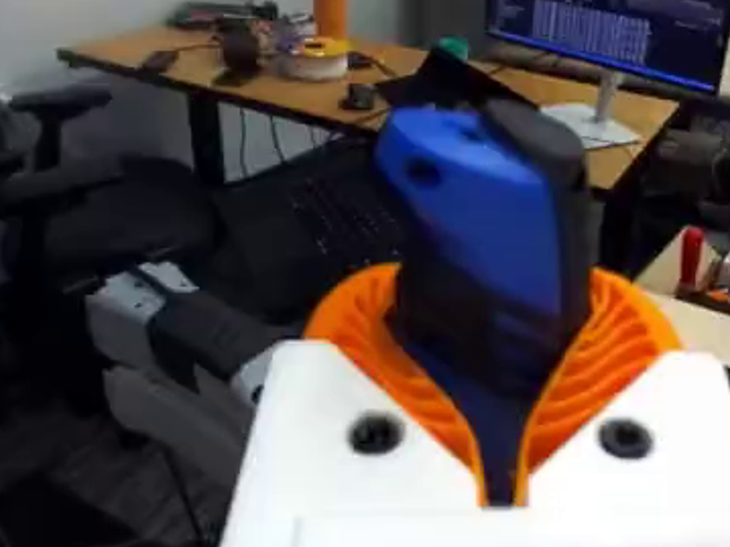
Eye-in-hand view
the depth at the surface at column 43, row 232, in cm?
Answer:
Roughly 168.0 cm from the viewpoint.
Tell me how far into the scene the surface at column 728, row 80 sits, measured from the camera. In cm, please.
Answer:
206.2 cm or so.
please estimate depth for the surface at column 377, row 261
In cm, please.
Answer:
I'd estimate 98.3 cm.
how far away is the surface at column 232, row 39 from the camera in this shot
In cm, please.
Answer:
Roughly 212.2 cm from the viewpoint.
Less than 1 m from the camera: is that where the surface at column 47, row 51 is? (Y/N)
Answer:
N
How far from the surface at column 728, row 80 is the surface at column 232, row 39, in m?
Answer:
It comes to 1.449 m.
